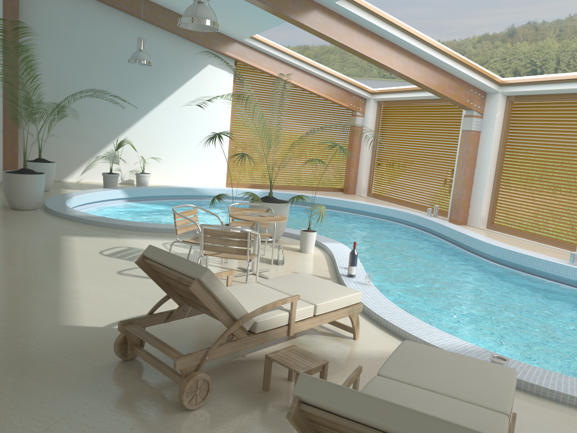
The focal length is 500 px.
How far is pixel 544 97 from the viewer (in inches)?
402

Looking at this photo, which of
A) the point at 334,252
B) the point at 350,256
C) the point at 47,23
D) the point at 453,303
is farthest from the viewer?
the point at 47,23

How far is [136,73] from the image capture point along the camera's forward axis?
13.2 meters

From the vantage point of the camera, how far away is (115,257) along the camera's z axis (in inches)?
247

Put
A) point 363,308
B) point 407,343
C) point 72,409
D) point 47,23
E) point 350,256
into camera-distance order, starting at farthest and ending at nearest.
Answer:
1. point 47,23
2. point 350,256
3. point 363,308
4. point 407,343
5. point 72,409

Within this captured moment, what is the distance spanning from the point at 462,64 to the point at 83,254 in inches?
326

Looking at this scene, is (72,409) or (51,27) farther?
(51,27)

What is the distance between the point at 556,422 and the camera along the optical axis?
3311mm

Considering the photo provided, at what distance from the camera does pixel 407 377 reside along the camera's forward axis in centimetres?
280

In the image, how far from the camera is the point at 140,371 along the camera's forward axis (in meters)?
3.48

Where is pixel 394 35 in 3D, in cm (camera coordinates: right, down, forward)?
(206, -350, 968)

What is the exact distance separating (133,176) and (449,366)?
12.0 meters

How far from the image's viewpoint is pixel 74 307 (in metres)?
4.52

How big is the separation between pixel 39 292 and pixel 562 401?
4.56 m

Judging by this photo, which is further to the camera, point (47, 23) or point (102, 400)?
point (47, 23)

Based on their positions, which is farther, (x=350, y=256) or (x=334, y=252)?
(x=334, y=252)

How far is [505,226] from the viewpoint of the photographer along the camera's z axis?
11373 mm

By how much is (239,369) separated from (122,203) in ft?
30.0

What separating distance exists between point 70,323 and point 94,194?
7.42 meters

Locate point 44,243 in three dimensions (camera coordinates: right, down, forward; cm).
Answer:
(-324, 36, 662)

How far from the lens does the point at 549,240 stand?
10.1m

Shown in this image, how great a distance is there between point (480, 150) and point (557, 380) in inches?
335

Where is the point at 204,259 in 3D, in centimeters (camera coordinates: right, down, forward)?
(-111, 56, 660)
